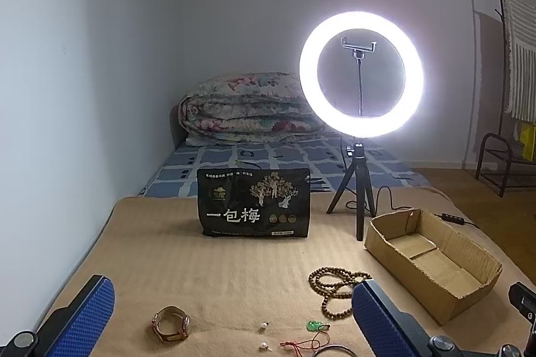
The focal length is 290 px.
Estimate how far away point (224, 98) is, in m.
1.261
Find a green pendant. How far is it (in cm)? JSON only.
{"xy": [312, 326], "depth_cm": 38.7}
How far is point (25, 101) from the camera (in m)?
0.390
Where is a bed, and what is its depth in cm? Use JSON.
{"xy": [145, 258], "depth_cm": 56.1}
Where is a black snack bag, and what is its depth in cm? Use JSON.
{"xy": [254, 203], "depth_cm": 60.3}
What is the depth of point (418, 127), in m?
1.734
